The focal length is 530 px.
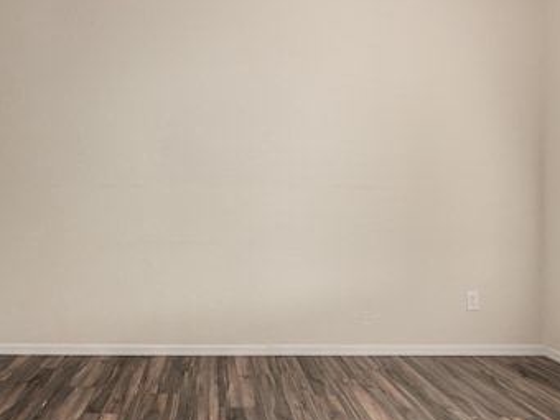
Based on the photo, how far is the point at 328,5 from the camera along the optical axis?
11.7 feet

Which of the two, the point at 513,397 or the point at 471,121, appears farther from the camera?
the point at 471,121

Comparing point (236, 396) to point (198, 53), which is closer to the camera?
point (236, 396)

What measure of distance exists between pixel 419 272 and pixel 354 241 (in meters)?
0.48

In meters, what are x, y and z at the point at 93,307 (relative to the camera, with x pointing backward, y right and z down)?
(-3.44, -1.27, 0.66)

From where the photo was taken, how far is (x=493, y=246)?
3789 mm

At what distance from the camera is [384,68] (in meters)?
3.64

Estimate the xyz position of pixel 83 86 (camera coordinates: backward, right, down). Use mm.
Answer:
(-3371, -1329, -834)

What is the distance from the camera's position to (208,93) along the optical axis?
11.4 feet

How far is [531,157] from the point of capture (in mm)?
3791

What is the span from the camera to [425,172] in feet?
12.1

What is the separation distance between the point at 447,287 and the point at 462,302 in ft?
0.46

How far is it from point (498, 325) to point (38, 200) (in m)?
3.22

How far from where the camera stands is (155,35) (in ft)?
11.2

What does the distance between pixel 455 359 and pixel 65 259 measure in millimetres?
2665

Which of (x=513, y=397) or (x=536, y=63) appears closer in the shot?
(x=513, y=397)

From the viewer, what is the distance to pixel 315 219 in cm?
361

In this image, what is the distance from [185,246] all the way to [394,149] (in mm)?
1553

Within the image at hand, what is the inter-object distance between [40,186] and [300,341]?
204cm

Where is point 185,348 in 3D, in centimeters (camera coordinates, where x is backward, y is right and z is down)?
(-351, -65, 92)

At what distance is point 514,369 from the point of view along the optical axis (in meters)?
3.51
